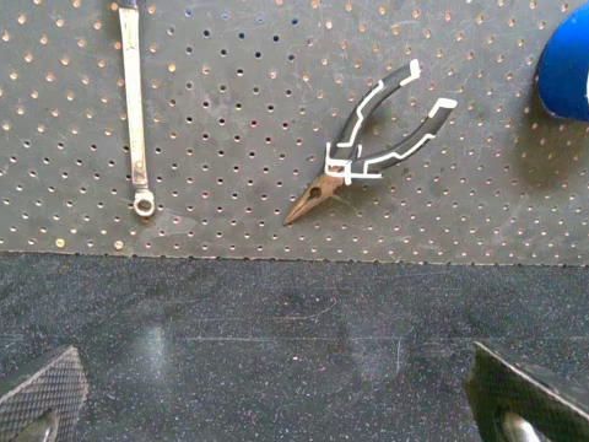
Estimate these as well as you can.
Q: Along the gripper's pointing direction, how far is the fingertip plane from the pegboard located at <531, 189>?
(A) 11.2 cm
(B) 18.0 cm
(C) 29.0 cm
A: (C)
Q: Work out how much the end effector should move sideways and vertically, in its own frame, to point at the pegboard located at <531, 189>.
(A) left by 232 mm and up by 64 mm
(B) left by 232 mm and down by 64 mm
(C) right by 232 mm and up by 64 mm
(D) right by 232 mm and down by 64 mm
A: (D)
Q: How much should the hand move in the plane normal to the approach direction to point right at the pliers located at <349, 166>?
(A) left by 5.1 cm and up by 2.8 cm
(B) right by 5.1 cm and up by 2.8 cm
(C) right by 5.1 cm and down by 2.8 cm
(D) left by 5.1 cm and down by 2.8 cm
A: (C)
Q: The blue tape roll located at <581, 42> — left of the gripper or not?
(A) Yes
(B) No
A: (B)
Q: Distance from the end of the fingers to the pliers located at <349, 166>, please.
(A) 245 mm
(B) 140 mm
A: (A)
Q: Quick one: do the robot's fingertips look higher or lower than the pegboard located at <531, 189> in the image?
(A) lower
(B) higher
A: (A)
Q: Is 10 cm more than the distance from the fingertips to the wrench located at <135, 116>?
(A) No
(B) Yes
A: (A)
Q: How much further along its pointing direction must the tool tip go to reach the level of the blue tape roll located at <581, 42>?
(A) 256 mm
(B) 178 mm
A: (A)
